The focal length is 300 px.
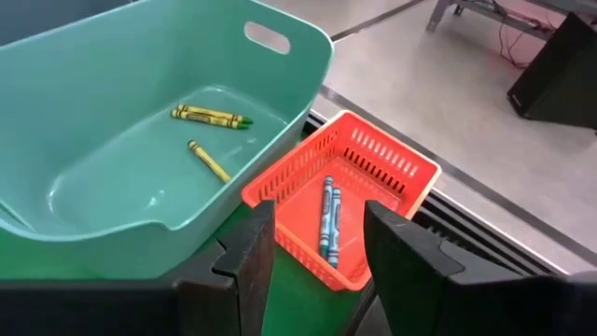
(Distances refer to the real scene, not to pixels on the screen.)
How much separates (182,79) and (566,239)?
5.616 ft

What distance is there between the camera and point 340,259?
268 mm

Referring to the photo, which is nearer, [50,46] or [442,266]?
[442,266]

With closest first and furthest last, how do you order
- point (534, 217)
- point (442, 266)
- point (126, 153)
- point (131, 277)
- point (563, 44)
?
point (442, 266) → point (131, 277) → point (126, 153) → point (534, 217) → point (563, 44)

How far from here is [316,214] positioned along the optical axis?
296mm

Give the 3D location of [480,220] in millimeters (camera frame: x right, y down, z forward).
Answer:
(181, 54, 296)

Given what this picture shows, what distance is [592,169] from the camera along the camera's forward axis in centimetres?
166.8

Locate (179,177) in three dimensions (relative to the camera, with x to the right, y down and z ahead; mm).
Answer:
(-117, 12, 303)

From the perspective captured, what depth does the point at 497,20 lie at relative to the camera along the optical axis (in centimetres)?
235.8

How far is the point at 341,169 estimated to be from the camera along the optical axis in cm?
33.3

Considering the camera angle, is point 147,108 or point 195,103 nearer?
point 147,108

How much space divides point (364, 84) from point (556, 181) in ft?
3.834

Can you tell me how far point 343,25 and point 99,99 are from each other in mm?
2454

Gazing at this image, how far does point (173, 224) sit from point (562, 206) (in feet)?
6.063

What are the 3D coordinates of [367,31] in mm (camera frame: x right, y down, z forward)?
(562, -1077, 2429)

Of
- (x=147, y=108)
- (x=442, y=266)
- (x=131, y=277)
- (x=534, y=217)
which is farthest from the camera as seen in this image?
(x=534, y=217)

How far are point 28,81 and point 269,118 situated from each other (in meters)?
0.222

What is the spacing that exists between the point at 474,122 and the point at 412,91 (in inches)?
16.34

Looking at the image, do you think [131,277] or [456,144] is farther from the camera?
[456,144]

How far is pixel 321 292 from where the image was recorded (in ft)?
0.823

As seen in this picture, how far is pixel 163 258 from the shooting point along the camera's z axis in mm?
205

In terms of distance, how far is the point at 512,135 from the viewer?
5.814 ft

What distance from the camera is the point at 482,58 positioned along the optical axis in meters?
2.348
